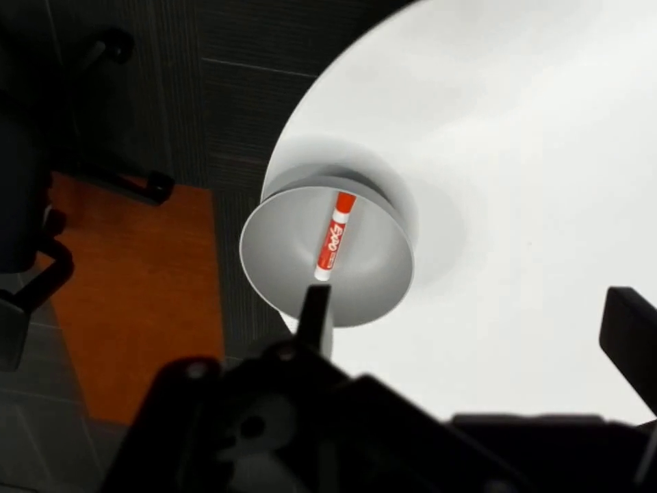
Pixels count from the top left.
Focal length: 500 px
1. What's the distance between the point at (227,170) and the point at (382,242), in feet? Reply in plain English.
roughly 3.0 feet
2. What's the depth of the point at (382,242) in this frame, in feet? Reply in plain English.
About 1.7 feet.
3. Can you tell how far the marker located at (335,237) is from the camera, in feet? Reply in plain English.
Looks like 1.7 feet.
